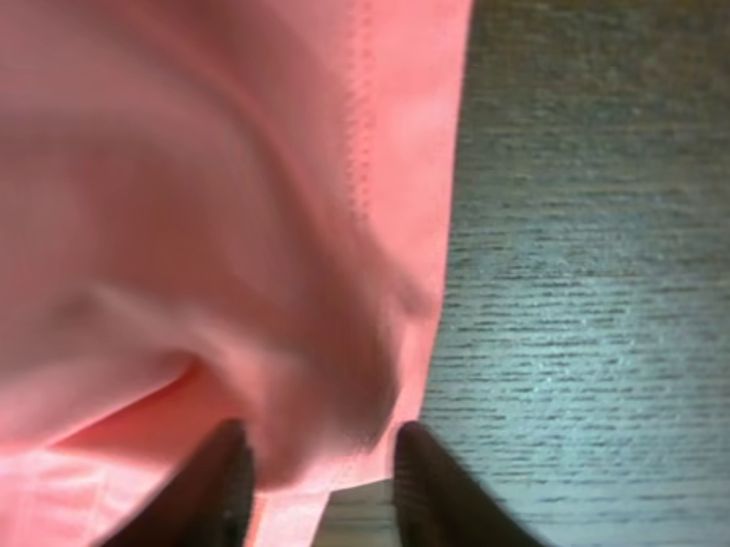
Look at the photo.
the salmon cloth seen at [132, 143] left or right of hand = left
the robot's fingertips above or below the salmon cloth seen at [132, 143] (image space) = below
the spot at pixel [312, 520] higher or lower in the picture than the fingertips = lower
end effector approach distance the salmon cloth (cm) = 1.9
